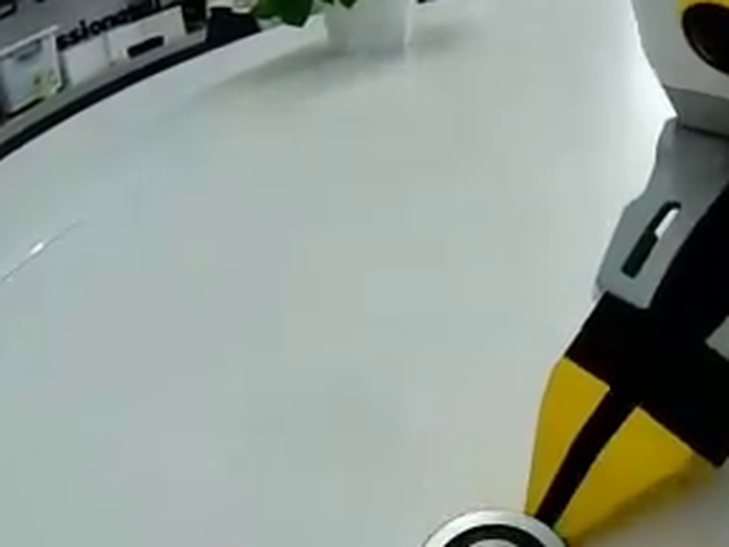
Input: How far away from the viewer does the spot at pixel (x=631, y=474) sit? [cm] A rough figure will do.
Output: 11 cm
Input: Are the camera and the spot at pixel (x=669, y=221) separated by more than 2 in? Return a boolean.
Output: true
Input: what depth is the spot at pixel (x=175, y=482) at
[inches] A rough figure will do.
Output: 7 in
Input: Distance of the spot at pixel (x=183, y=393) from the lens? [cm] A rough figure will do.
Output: 22 cm
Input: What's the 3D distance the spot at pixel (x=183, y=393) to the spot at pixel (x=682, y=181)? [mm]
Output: 207 mm
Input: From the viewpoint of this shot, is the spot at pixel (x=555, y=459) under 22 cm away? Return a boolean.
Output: true
